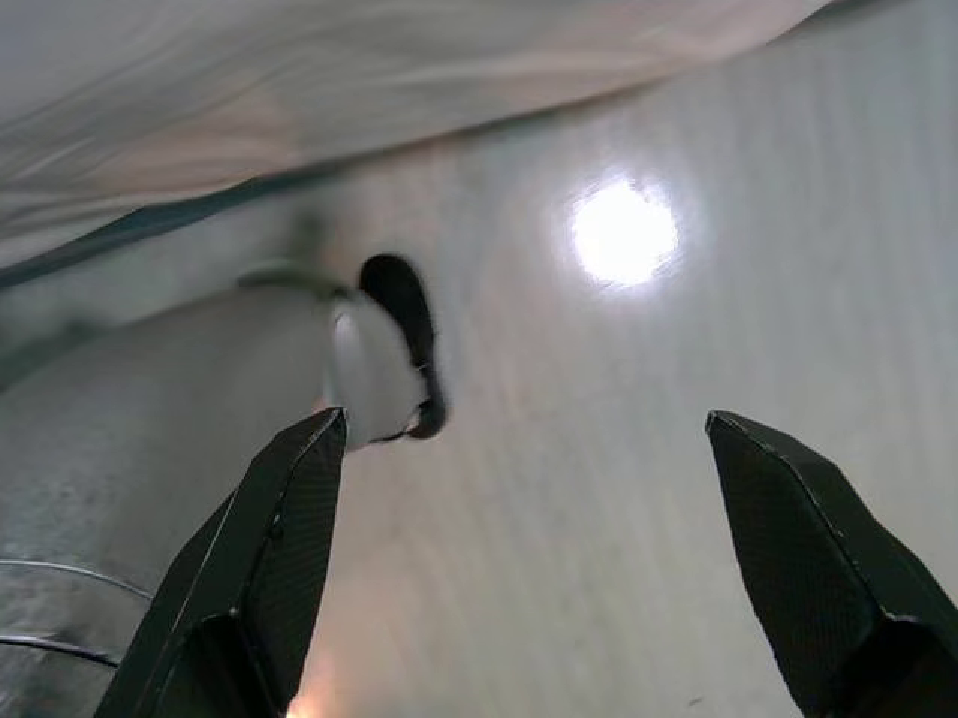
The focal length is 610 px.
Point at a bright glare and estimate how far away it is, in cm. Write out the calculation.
Pixel: (624, 234)
Opposite edges: (578, 261), (670, 208)
Size in pixels = sqrt((670 - 578)**2 + (261 - 208)**2) = 106 px
True size ~ 10.3 cm
Distance = focal length * true size / size in pixels = 610 * 10.3 / 106 = 59.3 cm
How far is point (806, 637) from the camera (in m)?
0.08
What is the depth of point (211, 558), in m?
0.07
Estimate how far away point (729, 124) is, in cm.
57.8
